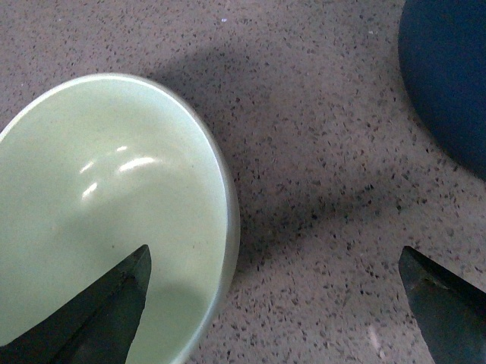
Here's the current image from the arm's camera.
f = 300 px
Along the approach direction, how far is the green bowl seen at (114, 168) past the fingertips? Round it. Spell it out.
Three inches
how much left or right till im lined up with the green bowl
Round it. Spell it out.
Left three inches
